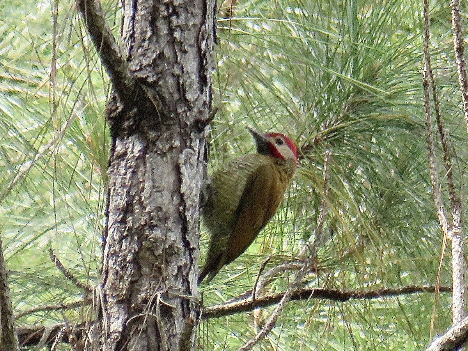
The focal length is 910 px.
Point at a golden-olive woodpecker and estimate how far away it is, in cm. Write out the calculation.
Pixel: (245, 198)
Edge pixels: (198, 282), (282, 133)
Apparent size = √((282 - 198)² + (282 - 133)²) = 171 px
Physical size ≈ 21.2 cm
Distance from the camera = focal length · physical size / apparent size = 910 · 21.2 / 171 = 112.8 cm
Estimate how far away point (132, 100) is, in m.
0.840
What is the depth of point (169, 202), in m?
0.842
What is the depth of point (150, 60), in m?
0.853
